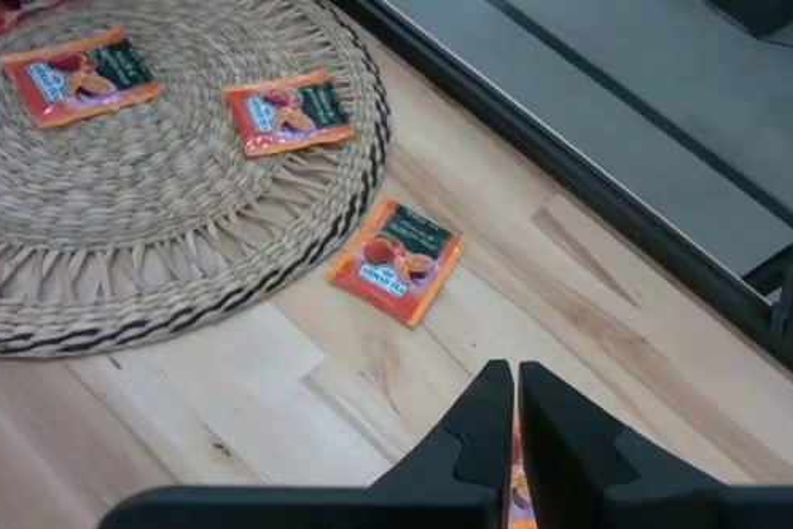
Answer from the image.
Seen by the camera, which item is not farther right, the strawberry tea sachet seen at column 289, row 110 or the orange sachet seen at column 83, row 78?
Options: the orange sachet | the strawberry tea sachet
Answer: the orange sachet
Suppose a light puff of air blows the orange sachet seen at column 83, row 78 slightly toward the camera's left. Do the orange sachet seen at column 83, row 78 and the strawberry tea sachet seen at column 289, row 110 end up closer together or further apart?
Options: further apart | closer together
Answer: further apart
